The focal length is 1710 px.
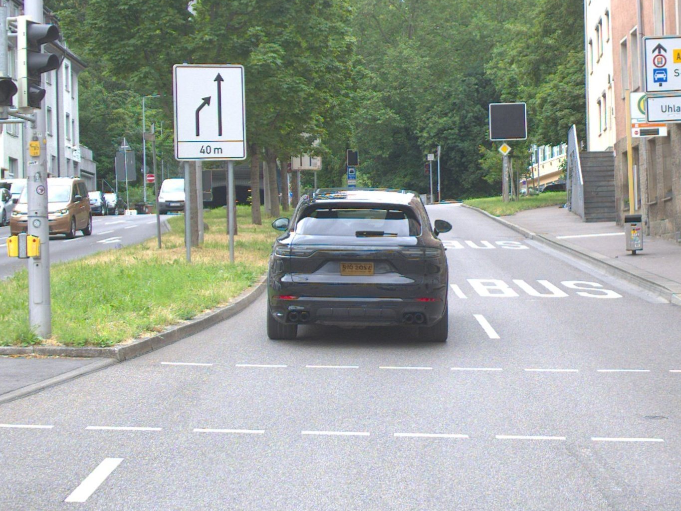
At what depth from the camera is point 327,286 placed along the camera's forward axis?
17359 millimetres

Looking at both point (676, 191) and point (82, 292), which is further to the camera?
point (676, 191)

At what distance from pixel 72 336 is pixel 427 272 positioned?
362cm

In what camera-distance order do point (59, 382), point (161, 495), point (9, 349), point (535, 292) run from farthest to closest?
1. point (535, 292)
2. point (9, 349)
3. point (59, 382)
4. point (161, 495)

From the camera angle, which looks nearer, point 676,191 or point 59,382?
point 59,382

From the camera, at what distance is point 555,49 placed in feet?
258

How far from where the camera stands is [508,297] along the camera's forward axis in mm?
24871

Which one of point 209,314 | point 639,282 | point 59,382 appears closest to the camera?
point 59,382

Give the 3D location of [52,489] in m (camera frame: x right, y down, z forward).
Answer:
(-1.67, 1.35, 9.96)

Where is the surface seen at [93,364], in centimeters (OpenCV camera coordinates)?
(-227, 99, 1579)

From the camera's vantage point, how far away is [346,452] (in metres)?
11.5

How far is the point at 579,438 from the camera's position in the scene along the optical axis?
12.3 m

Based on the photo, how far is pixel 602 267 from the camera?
3294 cm

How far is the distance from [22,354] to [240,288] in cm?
704

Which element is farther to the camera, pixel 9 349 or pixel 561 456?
pixel 9 349

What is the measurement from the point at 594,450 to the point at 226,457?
8.43 ft

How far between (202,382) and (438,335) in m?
3.78

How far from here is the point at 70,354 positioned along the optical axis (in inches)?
646

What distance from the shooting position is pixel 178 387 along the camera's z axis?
48.4ft

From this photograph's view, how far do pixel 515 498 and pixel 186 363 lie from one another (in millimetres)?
6803

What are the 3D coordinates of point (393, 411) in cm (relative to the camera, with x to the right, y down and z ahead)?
(41, 122, 1335)

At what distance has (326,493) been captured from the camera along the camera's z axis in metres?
9.96

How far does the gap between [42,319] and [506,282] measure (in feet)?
38.7
